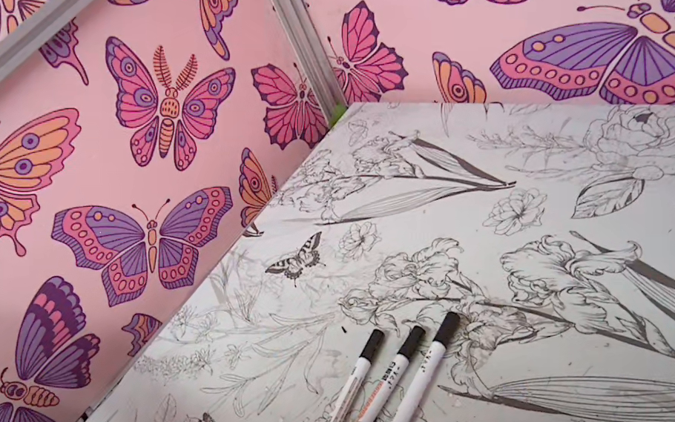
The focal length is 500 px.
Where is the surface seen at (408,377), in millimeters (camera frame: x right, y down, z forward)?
(63, 150, 492)

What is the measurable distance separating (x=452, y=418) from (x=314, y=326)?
0.185 metres

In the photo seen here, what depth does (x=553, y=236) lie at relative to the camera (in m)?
0.549

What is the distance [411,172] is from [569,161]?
17.7cm

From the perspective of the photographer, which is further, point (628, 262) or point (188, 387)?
point (188, 387)

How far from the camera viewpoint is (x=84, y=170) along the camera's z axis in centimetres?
64.5

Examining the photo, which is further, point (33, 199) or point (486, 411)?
point (33, 199)

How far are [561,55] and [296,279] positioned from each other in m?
0.390

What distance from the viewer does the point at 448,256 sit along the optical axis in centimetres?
58.0

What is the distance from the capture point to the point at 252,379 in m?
0.559

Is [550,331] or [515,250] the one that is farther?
[515,250]

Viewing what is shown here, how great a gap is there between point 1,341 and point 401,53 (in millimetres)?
688

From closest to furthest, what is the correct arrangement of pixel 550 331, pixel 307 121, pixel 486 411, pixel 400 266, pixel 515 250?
1. pixel 486 411
2. pixel 550 331
3. pixel 515 250
4. pixel 400 266
5. pixel 307 121

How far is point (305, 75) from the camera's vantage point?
2.950ft

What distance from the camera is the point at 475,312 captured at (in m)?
0.519

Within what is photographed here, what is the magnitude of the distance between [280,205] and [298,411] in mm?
341

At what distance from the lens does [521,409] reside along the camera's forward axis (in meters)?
0.437

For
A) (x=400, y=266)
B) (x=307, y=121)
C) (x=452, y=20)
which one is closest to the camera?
(x=400, y=266)

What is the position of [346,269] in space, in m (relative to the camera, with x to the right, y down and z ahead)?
(0.006, 0.068, 0.625)

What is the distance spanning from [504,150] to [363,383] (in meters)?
0.324

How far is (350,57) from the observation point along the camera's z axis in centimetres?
86.2

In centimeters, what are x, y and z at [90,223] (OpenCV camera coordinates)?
(-35.2, 1.5, 66.0)

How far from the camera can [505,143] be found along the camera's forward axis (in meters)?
0.675
